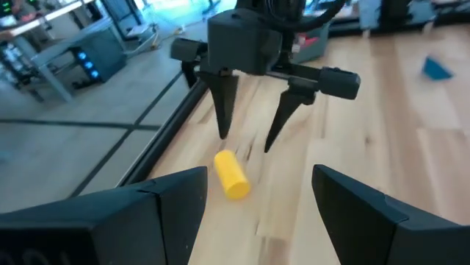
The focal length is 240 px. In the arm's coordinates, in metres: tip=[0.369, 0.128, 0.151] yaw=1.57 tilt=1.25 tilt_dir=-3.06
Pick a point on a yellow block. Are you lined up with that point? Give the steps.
Yellow block: at (231, 174)
Spot straight below the gripper: below the image
Offset right in the image: about -0.049 m
Offset up in the image: about 0.122 m
Image right, in the arm's axes = (cos(yaw), sin(yaw)) = (cos(1.57), sin(1.57)) = (0.001, 1.000)
Image up, in the arm's axes = (-sin(yaw), cos(yaw)) = (-1.000, 0.001)
Move = offset right * image right + offset up * image up = -0.049 * (0.001, 1.000) + 0.122 * (-1.000, 0.001) = (-0.122, -0.049) m
Goal = tip + move = (0.369, 0.128) + (-0.122, -0.049) = (0.247, 0.079) m
Length of the move = sqrt((-0.122)^2 + (-0.049)^2) = 0.131 m
Lined up (within 0.02 m)? 0.131 >= 0.02, so no
